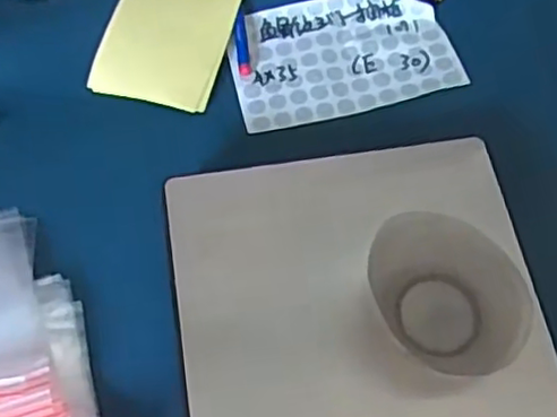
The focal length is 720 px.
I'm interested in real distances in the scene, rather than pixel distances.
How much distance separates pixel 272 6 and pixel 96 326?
0.211 meters

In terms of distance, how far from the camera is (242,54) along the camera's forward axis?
40.8 centimetres

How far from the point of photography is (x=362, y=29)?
0.420 meters

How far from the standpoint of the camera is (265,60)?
0.409 metres

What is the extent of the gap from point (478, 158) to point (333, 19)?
5.08 inches

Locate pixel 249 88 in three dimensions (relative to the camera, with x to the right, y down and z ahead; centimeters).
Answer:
(-1.6, -6.8, 40.2)

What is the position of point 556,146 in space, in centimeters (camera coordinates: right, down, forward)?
(14.9, -3.4, 39.5)

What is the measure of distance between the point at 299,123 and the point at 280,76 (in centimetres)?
3.2

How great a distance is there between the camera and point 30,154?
38.0 centimetres

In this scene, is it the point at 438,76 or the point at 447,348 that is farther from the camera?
the point at 438,76

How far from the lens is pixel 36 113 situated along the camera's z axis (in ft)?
1.280

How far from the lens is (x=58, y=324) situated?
0.336m

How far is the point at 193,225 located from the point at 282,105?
101mm

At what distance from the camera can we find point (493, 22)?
42.2 cm

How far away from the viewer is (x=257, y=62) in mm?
409

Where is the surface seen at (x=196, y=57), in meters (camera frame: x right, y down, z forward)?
(-0.047, -0.086, 0.403)

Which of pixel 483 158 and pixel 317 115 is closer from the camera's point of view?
pixel 483 158

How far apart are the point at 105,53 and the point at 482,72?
0.214 metres

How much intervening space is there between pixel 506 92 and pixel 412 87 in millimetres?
53

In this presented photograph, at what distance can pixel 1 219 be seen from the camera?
364 mm

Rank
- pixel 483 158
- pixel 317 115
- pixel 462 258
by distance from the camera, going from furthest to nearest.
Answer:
1. pixel 317 115
2. pixel 483 158
3. pixel 462 258

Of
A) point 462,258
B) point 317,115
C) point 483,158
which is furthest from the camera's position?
point 317,115

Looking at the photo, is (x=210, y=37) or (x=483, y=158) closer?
(x=483, y=158)
